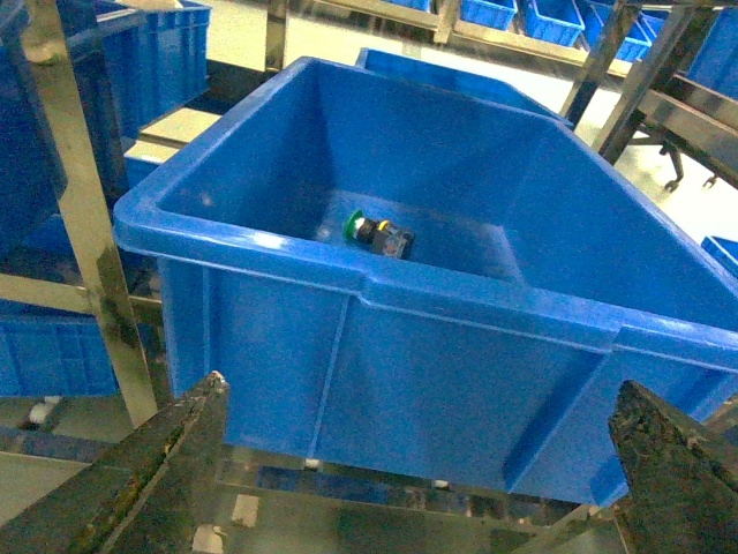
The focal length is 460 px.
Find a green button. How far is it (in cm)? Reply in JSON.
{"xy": [376, 232], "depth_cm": 52.7}
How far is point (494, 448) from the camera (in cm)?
28.6
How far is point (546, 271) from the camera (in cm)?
54.6
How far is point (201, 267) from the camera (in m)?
0.213
